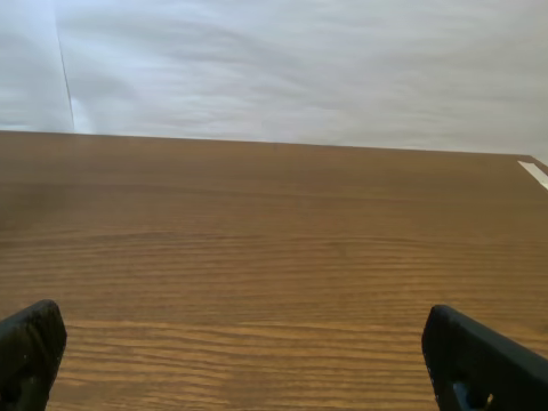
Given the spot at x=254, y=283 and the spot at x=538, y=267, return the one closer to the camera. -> The spot at x=254, y=283.
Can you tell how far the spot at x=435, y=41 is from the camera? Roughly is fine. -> 23 inches.
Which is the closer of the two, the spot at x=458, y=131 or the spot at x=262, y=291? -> The spot at x=262, y=291.
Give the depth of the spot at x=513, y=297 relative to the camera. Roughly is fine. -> 15 inches.
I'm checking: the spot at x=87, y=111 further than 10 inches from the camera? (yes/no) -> Yes.
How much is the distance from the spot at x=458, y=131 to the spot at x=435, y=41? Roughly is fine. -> 7 inches.
